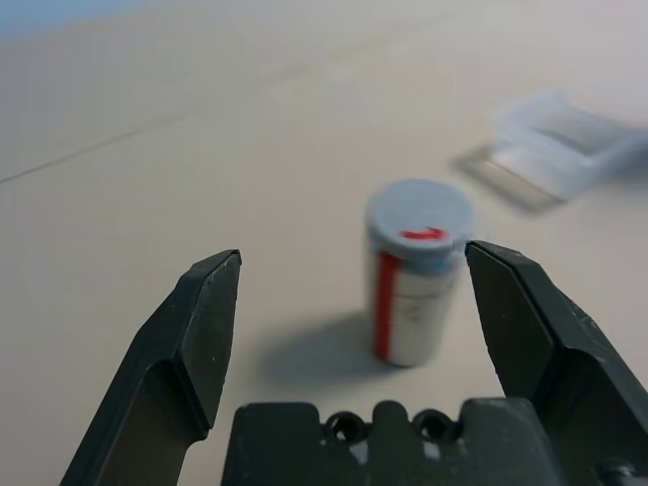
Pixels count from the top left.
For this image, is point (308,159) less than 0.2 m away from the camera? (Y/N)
N.
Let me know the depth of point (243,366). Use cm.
About 26.4 cm.
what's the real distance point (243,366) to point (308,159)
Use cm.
About 23.3 cm.
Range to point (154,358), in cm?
About 7.7 cm.
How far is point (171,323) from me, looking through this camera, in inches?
About 3.4 in.
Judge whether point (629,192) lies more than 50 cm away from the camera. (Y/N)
N.
